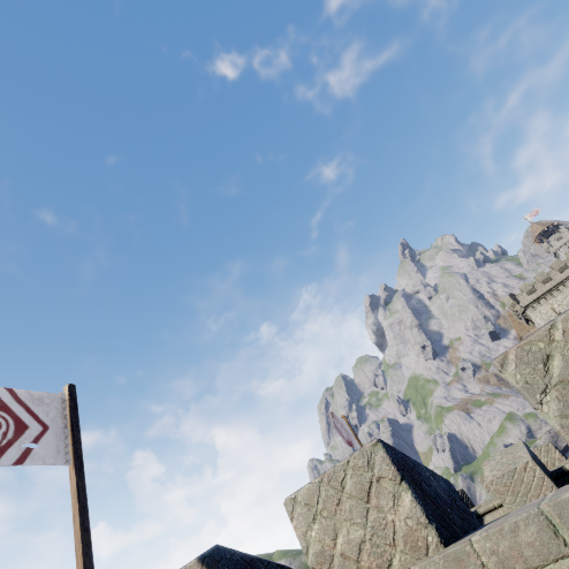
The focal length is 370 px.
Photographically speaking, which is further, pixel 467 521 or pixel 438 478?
pixel 438 478

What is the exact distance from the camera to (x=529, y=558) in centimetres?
243

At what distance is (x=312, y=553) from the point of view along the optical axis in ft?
11.4

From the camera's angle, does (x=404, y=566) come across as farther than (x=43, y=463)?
No

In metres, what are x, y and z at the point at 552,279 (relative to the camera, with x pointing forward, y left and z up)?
(60.18, -40.09, 0.21)

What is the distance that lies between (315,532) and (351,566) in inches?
17.4

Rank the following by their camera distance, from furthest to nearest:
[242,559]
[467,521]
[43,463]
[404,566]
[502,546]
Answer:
[43,463]
[242,559]
[467,521]
[404,566]
[502,546]

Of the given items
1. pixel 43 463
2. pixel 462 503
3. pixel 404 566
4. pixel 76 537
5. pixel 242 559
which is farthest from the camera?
pixel 43 463

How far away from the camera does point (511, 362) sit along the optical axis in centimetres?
312

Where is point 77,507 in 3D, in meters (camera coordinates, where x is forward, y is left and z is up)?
(5.18, 3.24, -3.50)

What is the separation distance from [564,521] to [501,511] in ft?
33.7

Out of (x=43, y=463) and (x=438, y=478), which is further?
(x=43, y=463)

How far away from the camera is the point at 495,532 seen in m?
2.57

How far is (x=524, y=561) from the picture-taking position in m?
2.44

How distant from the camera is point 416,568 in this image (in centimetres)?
275

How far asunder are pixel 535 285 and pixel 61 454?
69.9 m

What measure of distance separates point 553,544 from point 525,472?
9.50m

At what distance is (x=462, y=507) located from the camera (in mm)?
3781

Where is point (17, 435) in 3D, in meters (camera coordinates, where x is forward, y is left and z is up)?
(5.32, 4.28, -2.44)

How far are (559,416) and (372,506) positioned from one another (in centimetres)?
169

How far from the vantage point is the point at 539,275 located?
61028 mm

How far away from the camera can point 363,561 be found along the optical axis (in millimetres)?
3211

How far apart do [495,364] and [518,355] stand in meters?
0.18
